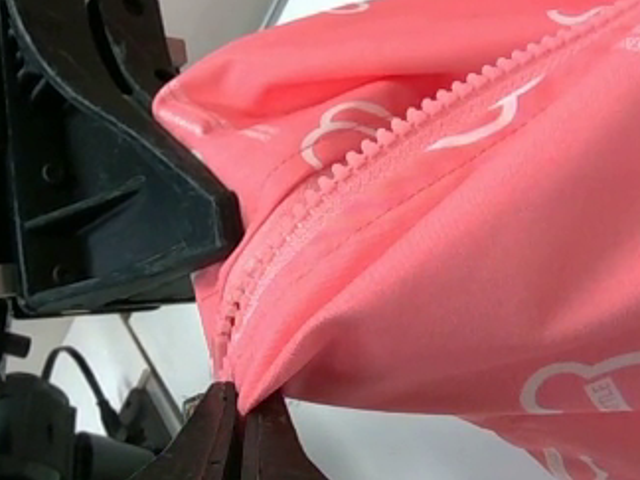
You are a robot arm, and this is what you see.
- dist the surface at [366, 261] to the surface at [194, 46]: 64.3 cm
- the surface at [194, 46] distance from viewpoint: 72.8 cm
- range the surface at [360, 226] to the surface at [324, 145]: 2.6 cm
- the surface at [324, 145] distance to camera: 14.9 cm
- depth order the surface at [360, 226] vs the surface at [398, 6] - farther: the surface at [398, 6]
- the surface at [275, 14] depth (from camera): 68.6 cm
